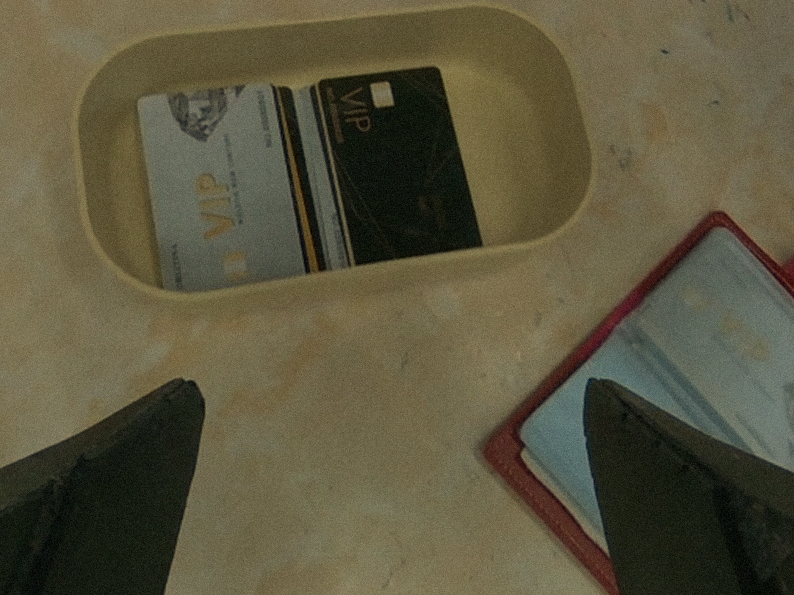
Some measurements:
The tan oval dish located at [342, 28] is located 6.8 inches from the end effector's fingertips.
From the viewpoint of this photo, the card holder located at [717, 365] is 11.1 inches away.
